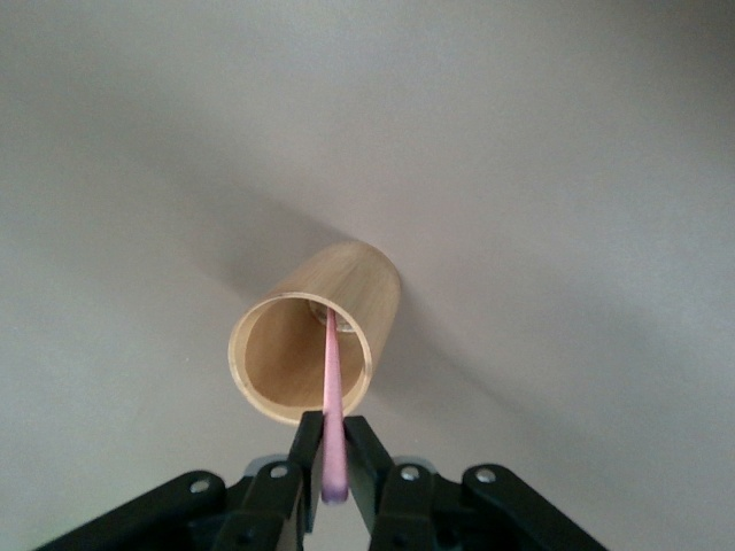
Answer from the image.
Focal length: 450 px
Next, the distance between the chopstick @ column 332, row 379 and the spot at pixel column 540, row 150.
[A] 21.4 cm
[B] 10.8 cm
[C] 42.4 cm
A
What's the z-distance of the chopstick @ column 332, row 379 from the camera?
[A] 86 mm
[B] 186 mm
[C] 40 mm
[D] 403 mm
B
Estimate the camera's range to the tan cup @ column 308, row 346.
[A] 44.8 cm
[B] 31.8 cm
B
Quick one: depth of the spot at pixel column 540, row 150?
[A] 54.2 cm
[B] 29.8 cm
B
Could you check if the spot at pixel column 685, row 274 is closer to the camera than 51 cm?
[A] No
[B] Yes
B
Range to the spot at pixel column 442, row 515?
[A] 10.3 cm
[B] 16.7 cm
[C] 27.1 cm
A
